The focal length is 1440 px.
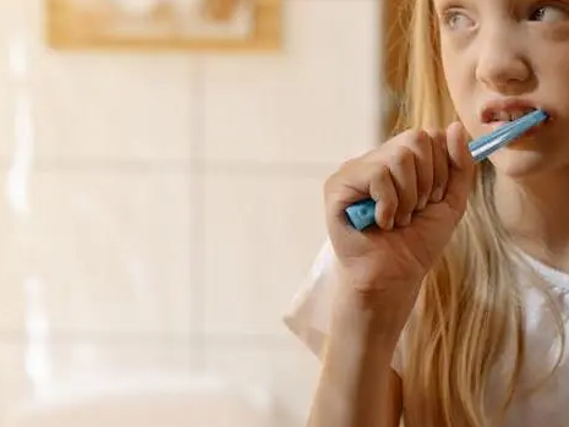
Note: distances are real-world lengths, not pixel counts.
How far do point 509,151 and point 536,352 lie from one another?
0.16 meters

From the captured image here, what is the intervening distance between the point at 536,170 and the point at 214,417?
47.1 inches

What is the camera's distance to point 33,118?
211cm

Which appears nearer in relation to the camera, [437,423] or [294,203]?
[437,423]

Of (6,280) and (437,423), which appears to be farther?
(6,280)

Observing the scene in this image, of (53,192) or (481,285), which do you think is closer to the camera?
(481,285)

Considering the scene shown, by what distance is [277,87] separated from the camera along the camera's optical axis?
2088 mm

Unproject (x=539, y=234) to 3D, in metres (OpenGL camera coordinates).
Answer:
(0.18, -0.01, -1.02)

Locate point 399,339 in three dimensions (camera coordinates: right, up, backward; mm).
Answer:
(77, -85, -970)

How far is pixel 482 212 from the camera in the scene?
102cm

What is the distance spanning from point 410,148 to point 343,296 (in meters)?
0.10

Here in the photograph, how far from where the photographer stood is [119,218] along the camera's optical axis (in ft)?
6.98

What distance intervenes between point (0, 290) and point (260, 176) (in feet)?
1.40

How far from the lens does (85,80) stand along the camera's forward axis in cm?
210

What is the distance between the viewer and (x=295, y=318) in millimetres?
1010

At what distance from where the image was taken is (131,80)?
2.10 meters

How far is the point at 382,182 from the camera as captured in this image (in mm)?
824

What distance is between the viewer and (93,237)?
213 centimetres

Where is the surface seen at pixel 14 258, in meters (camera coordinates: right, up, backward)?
(-0.40, -0.07, -2.14)

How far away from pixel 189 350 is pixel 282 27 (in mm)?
497

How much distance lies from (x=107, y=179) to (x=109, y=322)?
0.70ft
